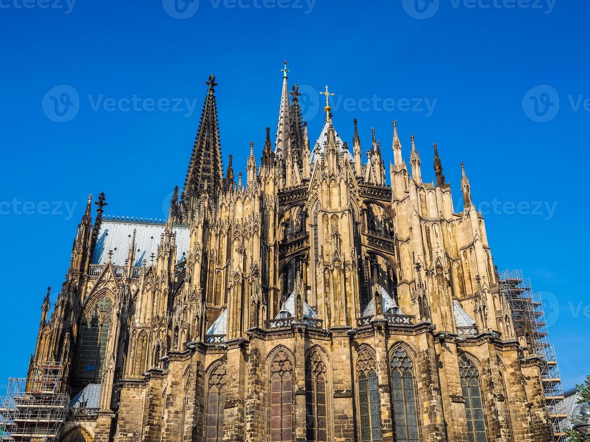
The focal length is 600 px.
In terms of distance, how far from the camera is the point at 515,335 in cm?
3866

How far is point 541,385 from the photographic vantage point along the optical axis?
38312mm

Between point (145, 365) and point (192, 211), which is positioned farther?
point (192, 211)

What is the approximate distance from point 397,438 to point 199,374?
12068 millimetres

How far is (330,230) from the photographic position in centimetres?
3900

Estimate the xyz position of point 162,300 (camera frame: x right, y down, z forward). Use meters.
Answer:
(-9.89, 5.91, 44.91)

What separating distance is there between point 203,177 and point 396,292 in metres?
40.6

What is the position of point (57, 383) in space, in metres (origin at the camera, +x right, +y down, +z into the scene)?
(-18.39, 12.54, 46.56)

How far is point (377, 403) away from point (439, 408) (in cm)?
337

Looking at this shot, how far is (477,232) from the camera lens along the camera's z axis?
4219cm

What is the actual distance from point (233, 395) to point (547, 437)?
18.8 m

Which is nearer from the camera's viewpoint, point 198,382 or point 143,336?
point 198,382

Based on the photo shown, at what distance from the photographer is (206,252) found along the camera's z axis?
140ft

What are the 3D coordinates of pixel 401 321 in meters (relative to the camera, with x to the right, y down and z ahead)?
(6.42, 6.08, 36.28)

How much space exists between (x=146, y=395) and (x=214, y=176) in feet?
134

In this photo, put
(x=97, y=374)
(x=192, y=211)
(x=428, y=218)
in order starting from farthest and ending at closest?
(x=192, y=211) > (x=97, y=374) > (x=428, y=218)

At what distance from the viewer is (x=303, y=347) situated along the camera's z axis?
112ft

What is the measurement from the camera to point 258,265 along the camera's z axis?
39438 millimetres

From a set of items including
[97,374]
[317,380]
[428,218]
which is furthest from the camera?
[97,374]

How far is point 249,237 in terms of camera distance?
41.0 metres

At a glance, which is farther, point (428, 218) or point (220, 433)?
point (428, 218)

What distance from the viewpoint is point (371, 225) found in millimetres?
46562

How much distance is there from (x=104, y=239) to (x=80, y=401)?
66.4 feet
